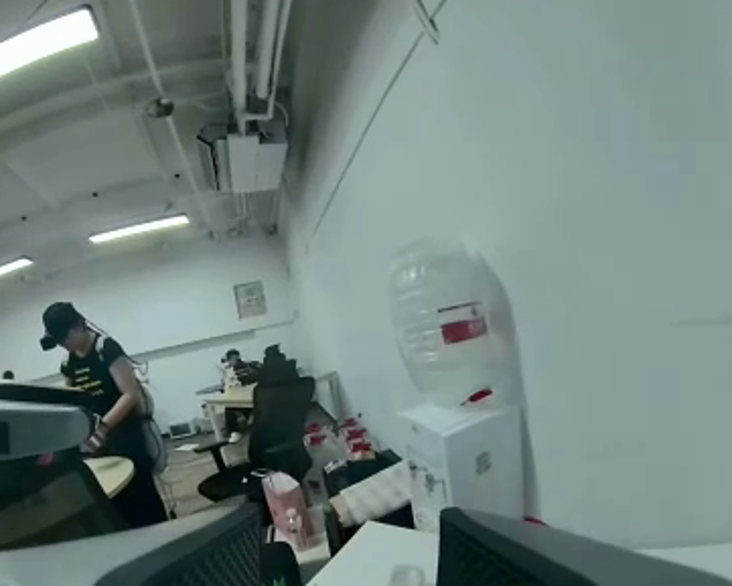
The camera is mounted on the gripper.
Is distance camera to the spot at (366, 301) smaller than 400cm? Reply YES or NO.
YES
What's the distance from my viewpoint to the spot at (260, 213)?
Roughly 4.468m from the viewpoint.
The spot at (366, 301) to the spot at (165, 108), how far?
1.822m
